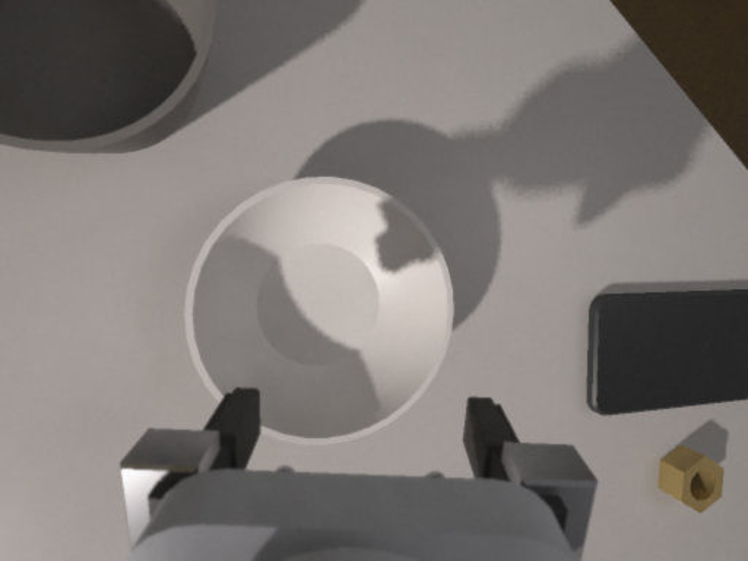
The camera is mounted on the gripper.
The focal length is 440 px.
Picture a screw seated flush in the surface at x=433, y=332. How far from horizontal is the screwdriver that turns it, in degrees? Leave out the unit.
25
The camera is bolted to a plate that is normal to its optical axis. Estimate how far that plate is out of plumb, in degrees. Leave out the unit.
75
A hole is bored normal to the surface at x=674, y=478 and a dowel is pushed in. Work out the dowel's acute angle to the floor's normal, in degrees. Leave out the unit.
90
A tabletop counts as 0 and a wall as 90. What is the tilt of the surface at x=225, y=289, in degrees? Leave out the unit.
50
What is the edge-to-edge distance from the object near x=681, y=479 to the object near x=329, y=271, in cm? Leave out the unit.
19
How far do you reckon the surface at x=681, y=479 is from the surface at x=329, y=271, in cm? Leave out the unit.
25
